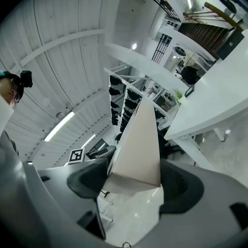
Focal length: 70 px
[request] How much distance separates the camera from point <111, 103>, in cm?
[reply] It's about 181.2 centimetres away.
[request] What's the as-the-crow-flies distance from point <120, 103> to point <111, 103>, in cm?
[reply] It comes to 67.6 centimetres.
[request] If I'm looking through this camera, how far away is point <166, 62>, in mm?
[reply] 4008 millimetres.
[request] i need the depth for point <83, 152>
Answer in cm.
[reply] It's roughly 27.1 centimetres from the lens.
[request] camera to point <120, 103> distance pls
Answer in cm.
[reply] The depth is 241.9 centimetres.
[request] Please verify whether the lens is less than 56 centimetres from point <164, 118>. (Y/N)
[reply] N
